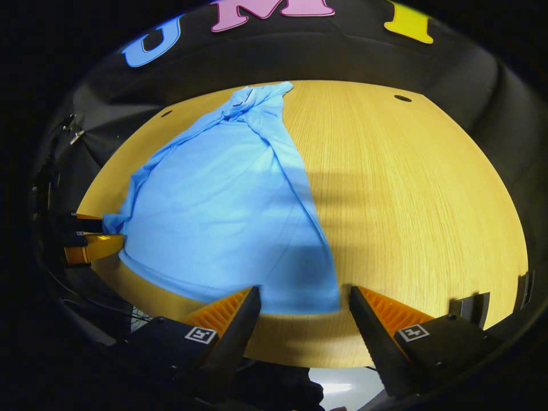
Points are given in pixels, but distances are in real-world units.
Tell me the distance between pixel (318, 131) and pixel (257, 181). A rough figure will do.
14 cm

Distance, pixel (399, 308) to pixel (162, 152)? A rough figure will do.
41 cm

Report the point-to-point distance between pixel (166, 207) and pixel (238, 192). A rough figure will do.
11 cm

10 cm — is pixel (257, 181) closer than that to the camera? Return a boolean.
false

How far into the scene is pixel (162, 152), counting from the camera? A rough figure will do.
29 cm

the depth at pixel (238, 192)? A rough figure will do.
21 cm

